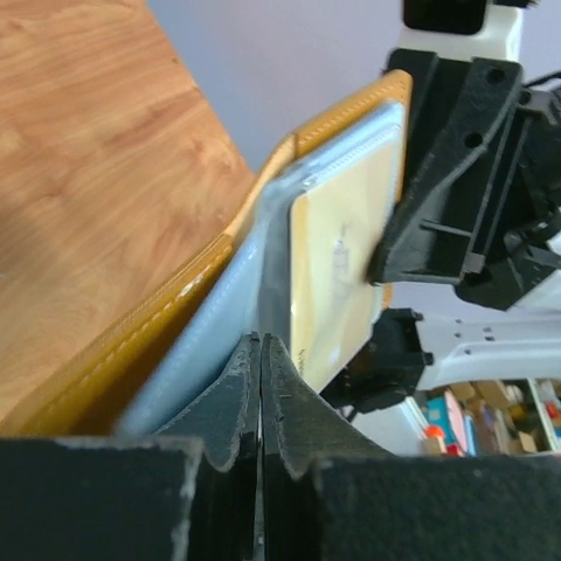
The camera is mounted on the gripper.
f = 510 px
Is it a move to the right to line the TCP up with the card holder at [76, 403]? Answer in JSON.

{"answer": false}

